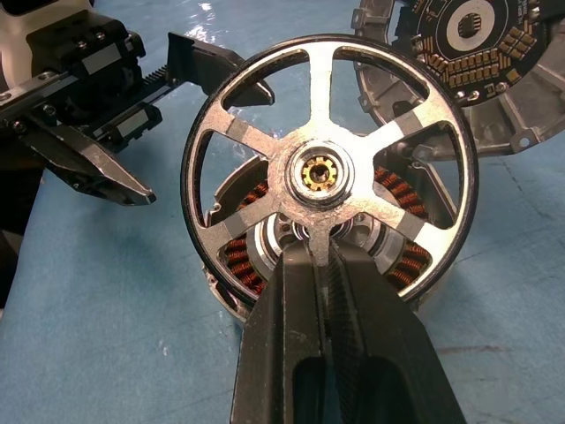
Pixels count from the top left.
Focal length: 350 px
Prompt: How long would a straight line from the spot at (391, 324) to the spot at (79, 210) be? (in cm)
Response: 21.1cm

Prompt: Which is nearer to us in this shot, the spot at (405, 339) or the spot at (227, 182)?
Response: the spot at (405, 339)

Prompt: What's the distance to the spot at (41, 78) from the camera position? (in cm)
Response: 15.9cm

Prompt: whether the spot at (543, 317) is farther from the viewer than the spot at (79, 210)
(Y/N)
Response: N

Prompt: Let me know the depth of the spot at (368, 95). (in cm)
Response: 15.1cm

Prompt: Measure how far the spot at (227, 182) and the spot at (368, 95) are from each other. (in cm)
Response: 7.2cm

